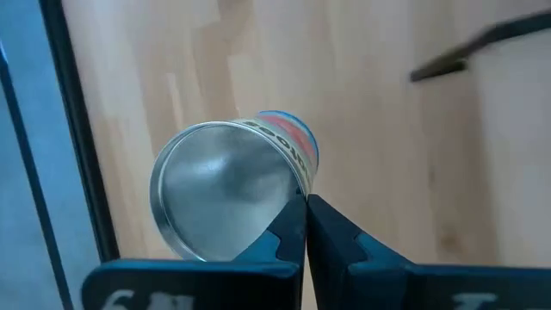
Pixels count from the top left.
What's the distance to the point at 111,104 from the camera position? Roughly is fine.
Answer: 42 centimeters
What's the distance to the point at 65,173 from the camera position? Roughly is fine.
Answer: 148 centimeters
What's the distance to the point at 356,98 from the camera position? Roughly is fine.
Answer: 36 centimeters
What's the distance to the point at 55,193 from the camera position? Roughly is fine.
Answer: 151 centimeters
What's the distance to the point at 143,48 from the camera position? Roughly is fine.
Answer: 40 centimeters
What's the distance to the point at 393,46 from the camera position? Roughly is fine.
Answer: 34 centimeters
